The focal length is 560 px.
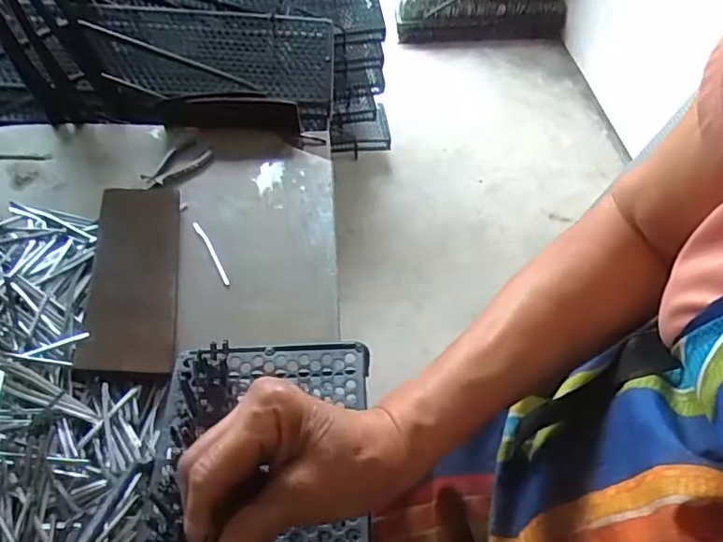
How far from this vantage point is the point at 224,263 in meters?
0.605

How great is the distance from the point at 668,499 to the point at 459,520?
0.682 ft

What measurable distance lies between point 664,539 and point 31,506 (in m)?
0.394

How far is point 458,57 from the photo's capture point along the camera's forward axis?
193.8cm

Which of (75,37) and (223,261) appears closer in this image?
(223,261)

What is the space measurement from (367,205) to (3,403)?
1031 millimetres

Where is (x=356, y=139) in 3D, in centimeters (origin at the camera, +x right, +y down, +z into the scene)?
(-1.4, -35.3, 151.3)

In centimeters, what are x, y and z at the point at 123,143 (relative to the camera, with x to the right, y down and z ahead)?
(-32.0, -17.2, 75.7)

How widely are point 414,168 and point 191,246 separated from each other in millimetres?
1018

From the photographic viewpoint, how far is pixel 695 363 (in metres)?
0.248

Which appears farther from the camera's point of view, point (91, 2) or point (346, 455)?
point (91, 2)

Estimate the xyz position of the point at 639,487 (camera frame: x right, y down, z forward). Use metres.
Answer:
(0.132, 0.102, 0.267)

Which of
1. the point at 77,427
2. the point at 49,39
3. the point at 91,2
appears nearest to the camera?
the point at 77,427

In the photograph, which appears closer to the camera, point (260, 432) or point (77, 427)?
point (260, 432)

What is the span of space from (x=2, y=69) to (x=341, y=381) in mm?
712

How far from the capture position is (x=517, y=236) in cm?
136.4

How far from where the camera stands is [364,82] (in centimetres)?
141.2

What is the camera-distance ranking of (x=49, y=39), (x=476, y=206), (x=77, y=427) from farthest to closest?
(x=476, y=206), (x=49, y=39), (x=77, y=427)

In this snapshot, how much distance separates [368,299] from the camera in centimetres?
120.5

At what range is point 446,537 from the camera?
423 millimetres

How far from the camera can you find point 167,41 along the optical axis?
0.853 meters

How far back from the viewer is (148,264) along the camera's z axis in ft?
1.945

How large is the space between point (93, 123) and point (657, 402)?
2.575ft
